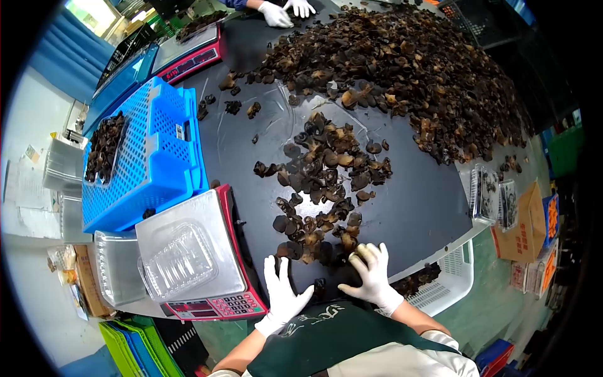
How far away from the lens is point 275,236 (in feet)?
1.438

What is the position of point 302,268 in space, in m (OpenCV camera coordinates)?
(0.020, 0.182, 0.430)

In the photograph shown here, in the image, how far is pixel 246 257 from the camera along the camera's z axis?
43.6cm

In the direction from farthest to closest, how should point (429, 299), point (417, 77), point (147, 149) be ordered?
point (429, 299), point (417, 77), point (147, 149)

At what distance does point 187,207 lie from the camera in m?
0.371

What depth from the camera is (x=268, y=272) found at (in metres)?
0.395

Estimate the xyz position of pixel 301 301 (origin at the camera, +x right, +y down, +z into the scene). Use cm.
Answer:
(1.5, 23.5, 36.2)

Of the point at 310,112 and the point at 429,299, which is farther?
the point at 429,299

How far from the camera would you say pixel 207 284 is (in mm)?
340

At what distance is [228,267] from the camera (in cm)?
34.4

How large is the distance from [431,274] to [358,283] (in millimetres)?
703

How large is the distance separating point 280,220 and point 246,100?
1.188 feet

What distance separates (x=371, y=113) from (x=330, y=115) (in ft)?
0.370

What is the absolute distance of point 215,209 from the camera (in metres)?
0.366

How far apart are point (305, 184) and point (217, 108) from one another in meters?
0.371

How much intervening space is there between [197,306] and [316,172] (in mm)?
443

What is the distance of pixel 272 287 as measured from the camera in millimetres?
379

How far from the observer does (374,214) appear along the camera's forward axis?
1.397 feet

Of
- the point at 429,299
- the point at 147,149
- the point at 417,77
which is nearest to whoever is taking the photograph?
the point at 147,149

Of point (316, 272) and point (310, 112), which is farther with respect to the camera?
point (310, 112)

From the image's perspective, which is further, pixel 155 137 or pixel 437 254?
pixel 437 254

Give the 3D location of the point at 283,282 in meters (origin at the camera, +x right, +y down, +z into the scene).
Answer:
(-0.023, 0.187, 0.366)

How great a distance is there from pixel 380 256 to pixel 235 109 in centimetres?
53.4
